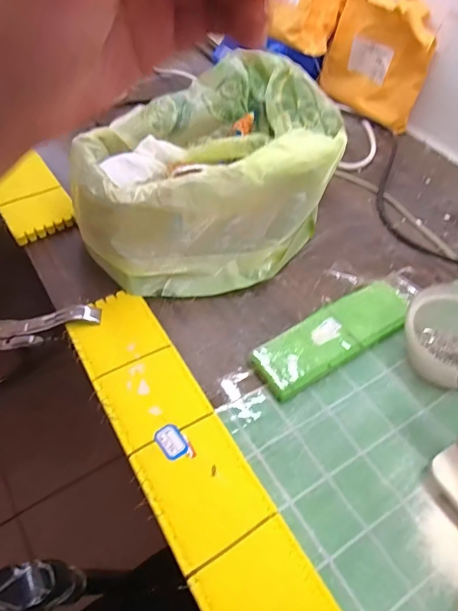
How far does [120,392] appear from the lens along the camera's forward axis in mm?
399

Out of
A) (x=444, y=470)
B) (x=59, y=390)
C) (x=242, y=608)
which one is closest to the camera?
(x=242, y=608)

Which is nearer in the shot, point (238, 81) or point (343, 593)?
point (343, 593)

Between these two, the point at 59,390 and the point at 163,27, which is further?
the point at 59,390

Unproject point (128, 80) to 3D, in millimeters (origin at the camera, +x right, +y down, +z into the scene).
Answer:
(-51, -114, 227)

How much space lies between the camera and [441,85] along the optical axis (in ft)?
2.12

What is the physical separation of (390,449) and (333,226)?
0.29m

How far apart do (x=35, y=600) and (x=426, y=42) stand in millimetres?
741

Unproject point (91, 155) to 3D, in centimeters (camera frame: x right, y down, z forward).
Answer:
(-13.9, -15.1, 45.3)

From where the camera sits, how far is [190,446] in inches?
14.58

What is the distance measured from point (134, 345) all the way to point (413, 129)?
56.4 cm

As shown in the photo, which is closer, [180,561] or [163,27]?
[163,27]

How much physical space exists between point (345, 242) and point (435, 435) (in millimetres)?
247

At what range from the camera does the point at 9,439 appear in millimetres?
1060

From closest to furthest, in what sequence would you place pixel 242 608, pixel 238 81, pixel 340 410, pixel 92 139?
pixel 242 608
pixel 340 410
pixel 92 139
pixel 238 81

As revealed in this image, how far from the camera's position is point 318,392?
1.362 feet

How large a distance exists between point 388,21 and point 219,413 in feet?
1.90

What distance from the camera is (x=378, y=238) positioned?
0.55 metres

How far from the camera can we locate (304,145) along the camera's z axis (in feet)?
1.56

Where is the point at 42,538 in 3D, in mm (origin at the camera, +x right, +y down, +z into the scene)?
(-399, 498, 959)

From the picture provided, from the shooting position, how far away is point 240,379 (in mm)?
425

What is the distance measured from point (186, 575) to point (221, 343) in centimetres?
20.5

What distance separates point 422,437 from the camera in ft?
1.29
